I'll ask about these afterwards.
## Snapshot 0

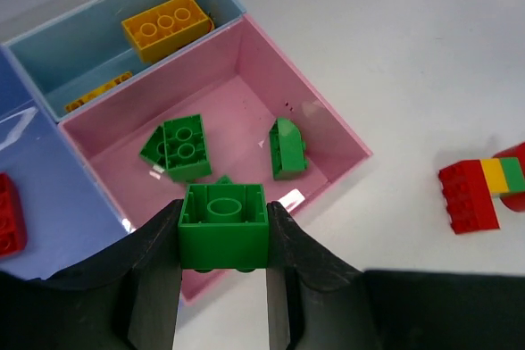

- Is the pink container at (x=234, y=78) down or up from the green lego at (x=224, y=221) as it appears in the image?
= up
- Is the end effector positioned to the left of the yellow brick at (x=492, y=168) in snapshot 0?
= yes
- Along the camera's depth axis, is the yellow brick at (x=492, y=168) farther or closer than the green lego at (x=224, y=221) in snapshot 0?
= farther
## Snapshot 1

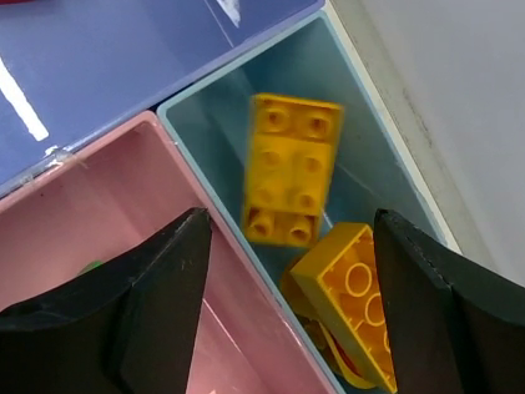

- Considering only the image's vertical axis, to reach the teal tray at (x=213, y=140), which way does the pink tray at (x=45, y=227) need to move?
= up
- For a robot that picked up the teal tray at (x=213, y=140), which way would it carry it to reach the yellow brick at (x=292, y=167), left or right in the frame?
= right
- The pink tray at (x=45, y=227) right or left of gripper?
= left
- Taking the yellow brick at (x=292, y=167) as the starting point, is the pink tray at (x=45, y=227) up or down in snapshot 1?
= down
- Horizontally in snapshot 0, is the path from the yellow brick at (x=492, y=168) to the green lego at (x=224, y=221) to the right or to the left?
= left
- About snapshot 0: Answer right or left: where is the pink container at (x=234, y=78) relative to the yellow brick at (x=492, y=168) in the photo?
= left
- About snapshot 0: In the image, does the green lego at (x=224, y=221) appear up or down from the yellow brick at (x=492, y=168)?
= down
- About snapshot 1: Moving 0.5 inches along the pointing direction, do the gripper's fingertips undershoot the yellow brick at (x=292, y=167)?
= yes
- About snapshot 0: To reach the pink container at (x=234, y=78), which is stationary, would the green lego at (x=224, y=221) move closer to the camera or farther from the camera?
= farther
